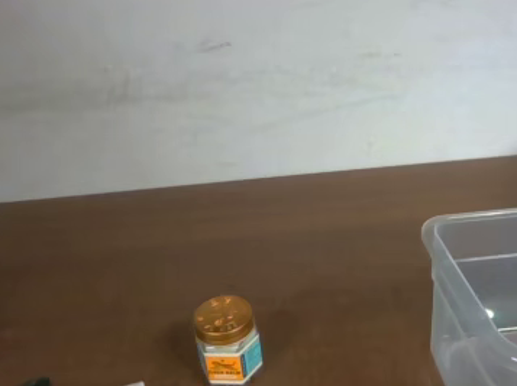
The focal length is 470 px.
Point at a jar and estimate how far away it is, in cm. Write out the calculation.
Position in the image: (223, 317)
Edge pixels: (218, 296), (237, 384)
Apparent size = sqrt((237 - 218)**2 + (384 - 296)**2) = 90 px
Real size ~ 5.9 cm
Depth = focal length * real size / apparent size = 470 * 5.9 / 90 = 30.8 cm
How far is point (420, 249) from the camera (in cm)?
44.7
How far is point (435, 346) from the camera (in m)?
0.319
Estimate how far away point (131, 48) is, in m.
0.540
